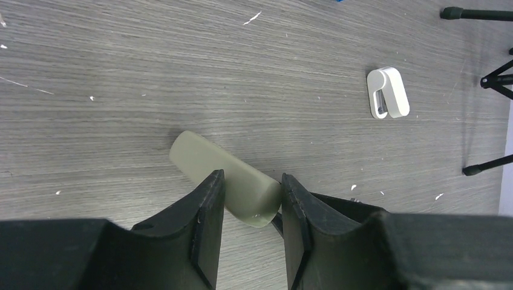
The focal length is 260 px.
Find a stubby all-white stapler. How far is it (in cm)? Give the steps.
Location: (387, 93)
Edge pixels: (383, 67), (391, 117)
Size in pixels = sqrt((391 - 383)^2 + (117 - 67)^2) = 51 px
Actual size ≈ 6.3 cm
Distance from the camera = focal length * actual size / size in pixels = 260 * 6.3 / 51 = 32.1 cm
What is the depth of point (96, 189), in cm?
20.0
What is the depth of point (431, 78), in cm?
42.2
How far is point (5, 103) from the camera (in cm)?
17.0
